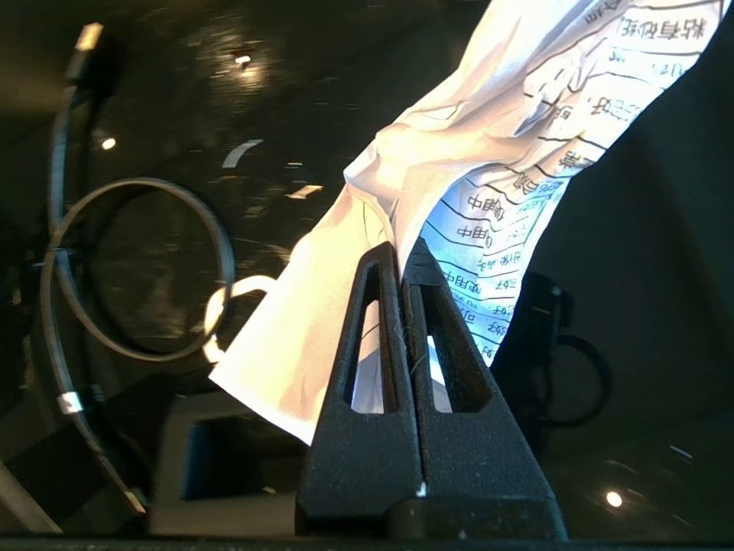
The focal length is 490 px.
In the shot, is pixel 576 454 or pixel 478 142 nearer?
pixel 478 142

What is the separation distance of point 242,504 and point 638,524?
15.6 cm

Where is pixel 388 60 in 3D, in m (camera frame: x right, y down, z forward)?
(0.009, -0.094, 0.212)

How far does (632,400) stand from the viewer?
0.606 feet

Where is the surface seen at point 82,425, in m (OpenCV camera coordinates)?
(-0.152, 0.080, 0.254)

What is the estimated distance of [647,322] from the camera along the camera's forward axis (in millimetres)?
181

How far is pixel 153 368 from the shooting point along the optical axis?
0.825ft

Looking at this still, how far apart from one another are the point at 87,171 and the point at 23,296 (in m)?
0.084

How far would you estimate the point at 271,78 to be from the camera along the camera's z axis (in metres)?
0.226

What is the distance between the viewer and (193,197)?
0.769 feet

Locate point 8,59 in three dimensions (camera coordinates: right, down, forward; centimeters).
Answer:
(-18.3, -11.0, 24.1)

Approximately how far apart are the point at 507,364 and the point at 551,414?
0.084ft

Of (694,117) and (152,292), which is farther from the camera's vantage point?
(152,292)

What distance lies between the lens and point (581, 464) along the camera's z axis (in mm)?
191

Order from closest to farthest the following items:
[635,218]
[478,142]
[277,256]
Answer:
[478,142] → [635,218] → [277,256]

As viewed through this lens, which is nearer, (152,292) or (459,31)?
(459,31)

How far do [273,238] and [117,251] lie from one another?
0.296 feet

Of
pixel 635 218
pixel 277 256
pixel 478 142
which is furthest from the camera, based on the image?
pixel 277 256

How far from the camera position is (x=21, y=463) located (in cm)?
27.3

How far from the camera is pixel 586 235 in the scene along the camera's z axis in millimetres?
185

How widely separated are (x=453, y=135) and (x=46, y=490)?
0.963 feet

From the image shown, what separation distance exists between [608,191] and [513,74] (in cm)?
6.4

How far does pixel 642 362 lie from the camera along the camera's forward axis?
0.599ft
